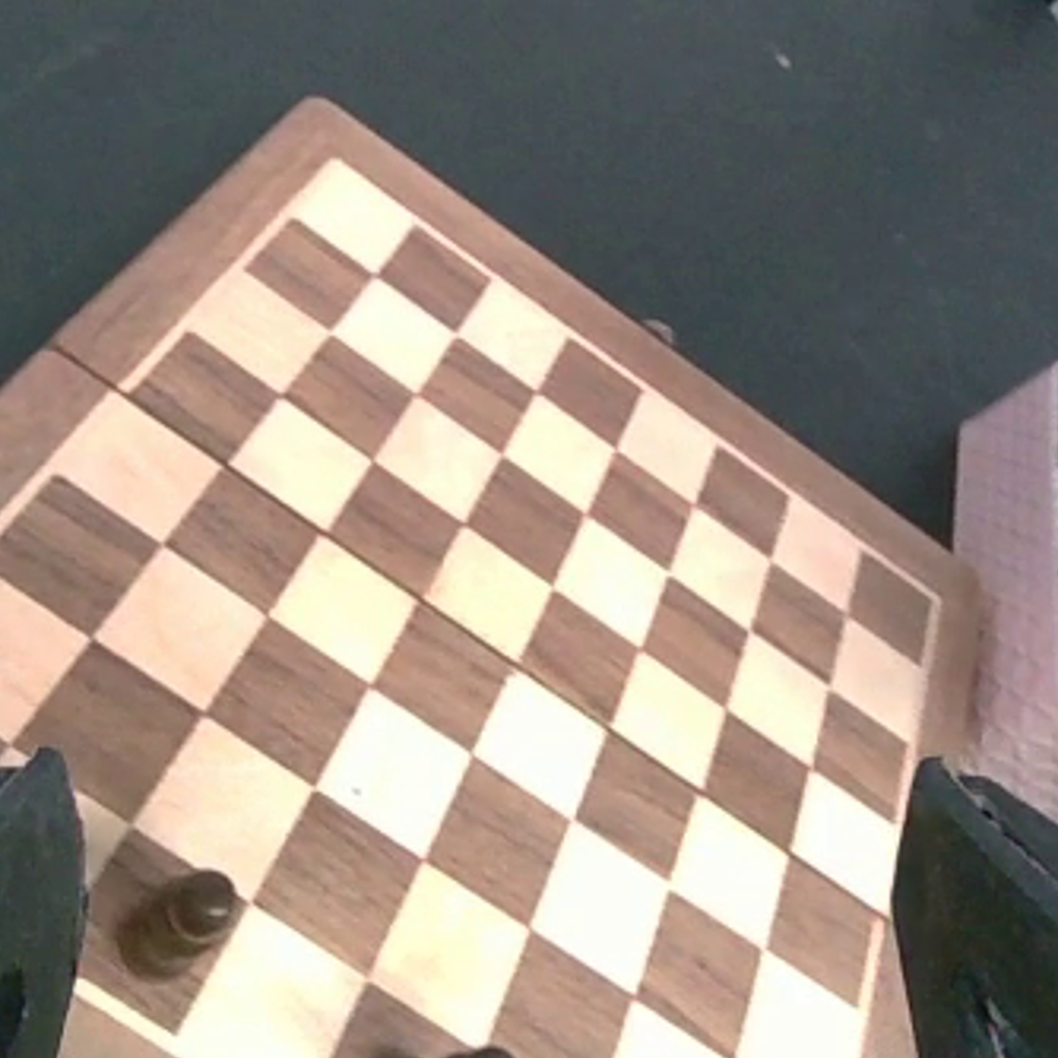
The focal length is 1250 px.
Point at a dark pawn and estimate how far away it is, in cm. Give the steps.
Location: (197, 907)
Endpoints: (153, 898), (207, 951)
Size in pixels = sqrt((207 - 153)^2 + (951 - 898)^2) = 76 px
Actual size: about 1.4 cm
Distance = focal length * actual size / size in pixels = 1250 * 1.4 / 76 = 23.0 cm
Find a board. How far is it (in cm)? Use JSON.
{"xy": [407, 606], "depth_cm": 32.1}
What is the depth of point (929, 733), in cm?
38.3
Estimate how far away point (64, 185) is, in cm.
37.3
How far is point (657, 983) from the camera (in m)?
0.298
